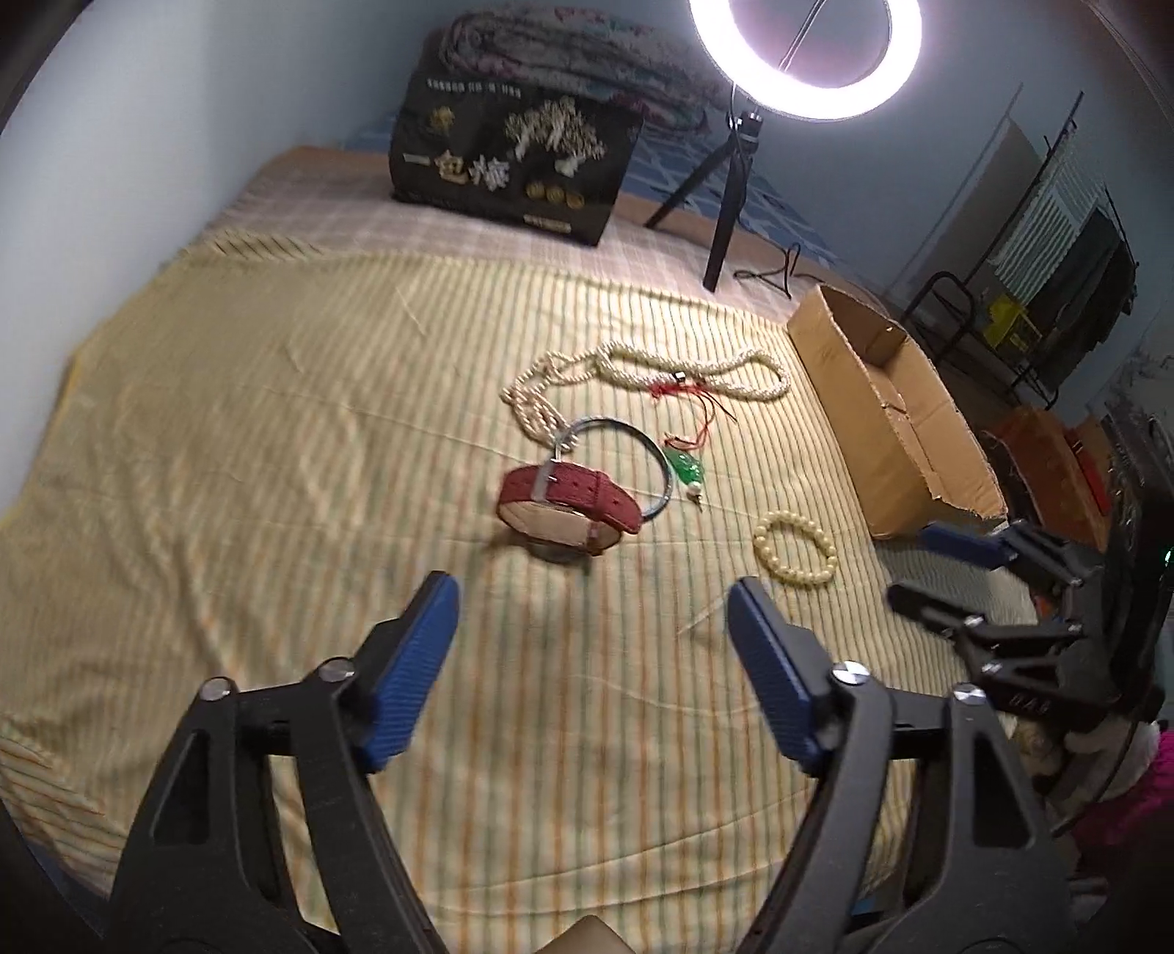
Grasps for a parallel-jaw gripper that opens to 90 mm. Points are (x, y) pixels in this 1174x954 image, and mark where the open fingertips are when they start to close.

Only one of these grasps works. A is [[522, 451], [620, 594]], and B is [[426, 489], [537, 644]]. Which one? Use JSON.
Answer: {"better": "A", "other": "misses"}

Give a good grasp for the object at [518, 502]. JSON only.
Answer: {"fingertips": [[470, 538], [638, 498]]}

